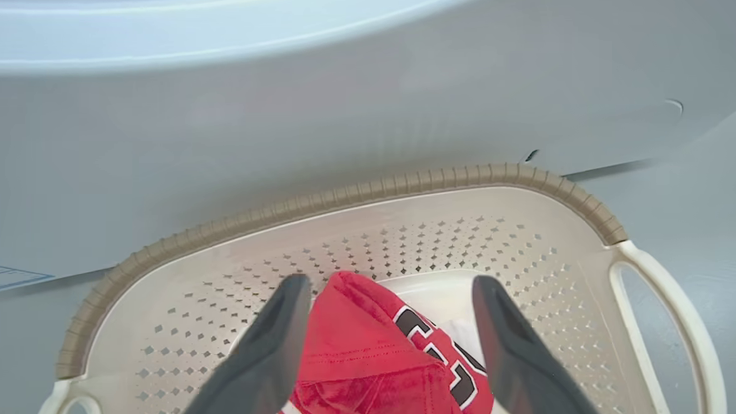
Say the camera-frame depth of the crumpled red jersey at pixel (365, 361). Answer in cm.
25.0
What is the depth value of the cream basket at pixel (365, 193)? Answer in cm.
22.3
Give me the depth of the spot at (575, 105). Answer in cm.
23.3
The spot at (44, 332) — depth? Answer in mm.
348
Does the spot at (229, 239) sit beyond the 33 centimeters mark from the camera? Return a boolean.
false
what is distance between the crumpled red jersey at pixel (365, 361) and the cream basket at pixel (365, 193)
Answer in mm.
106
